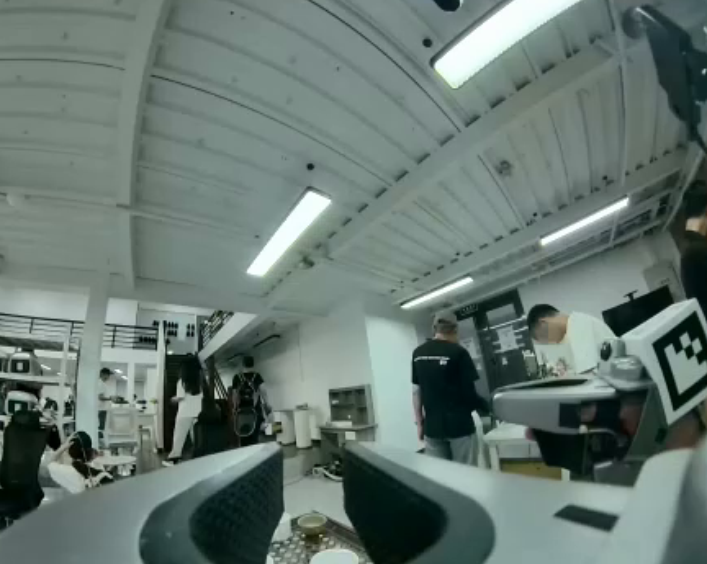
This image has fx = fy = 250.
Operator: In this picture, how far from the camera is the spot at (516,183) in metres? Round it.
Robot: 2.4 m
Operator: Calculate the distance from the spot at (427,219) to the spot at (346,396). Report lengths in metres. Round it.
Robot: 2.9 m
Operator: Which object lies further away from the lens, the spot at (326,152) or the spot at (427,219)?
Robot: the spot at (427,219)
